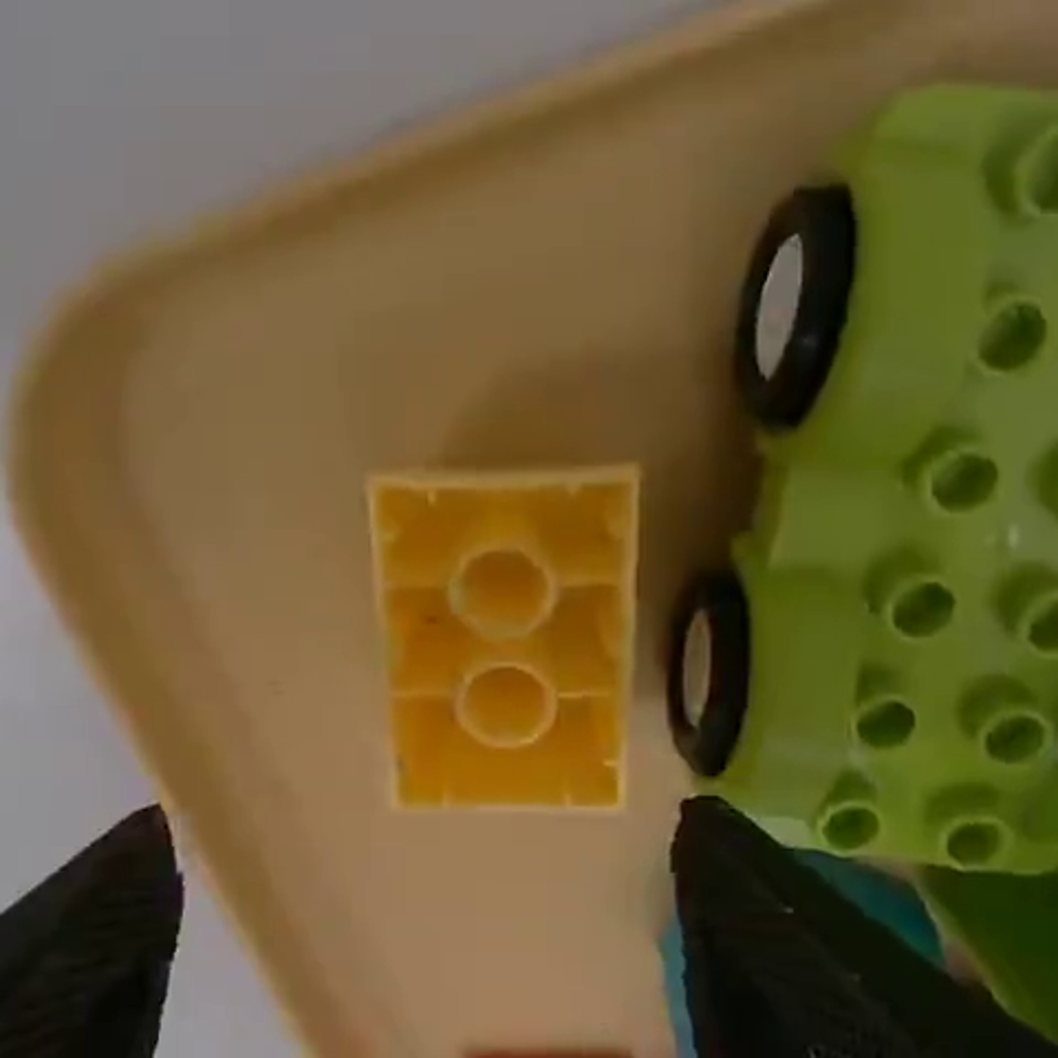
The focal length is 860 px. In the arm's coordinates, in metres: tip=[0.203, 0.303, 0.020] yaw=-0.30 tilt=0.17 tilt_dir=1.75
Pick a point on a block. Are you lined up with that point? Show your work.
Block: at (505, 567)
Going straight down, the gripper lands at: (440, 748)
Offset right in the picture ≈ 0.008 m
Offset up in the picture ≈ 0.025 m
Picture right, in the arm's axes = (cos(yaw), sin(yaw)) = (cos(-0.30), sin(-0.30)) = (0.955, -0.296)
Picture up, in the arm's axes = (-sin(yaw), cos(yaw)) = (0.296, 0.955)
Move = offset right × picture right + offset up × picture up = 0.008 × (0.955, -0.296) + 0.025 × (0.296, 0.955) = (0.015, 0.022) m
Goal = tip + move = (0.203, 0.303) + (0.015, 0.022) = (0.218, 0.325) m
Length of the move = √(0.015² + 0.022²) = 0.027 m
Lined up (within 0.02 m)? 0.027 ≥ 0.02, so no
